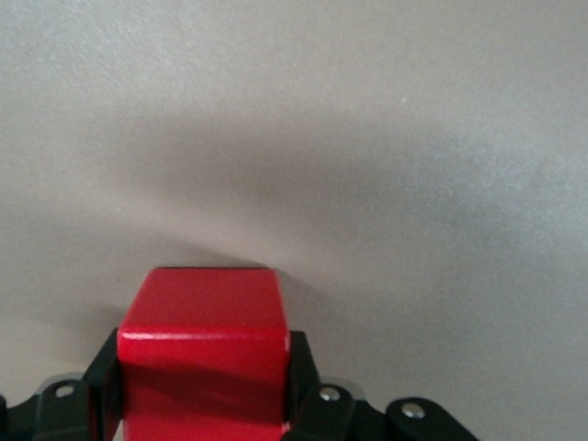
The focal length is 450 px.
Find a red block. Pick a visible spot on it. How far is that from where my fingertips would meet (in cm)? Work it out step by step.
Where the fingertips would meet: pixel (208, 372), depth: about 16.4 cm
Red block: pixel (203, 337), depth: about 12.7 cm
Forward = object depth - fingertip depth = 12.7 - 16.4 = -3.7 cm
Right of the fingertips: about 0.1 cm
Down from the fingertips: about -2.4 cm
Distance = sqrt(forward^2 + right^2 + down^2) = sqrt((-3.7)^2 + 0.1^2 + (-2.4)^2) = 4.4 cm
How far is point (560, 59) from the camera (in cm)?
15.5
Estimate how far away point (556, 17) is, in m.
0.152
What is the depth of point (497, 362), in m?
0.181
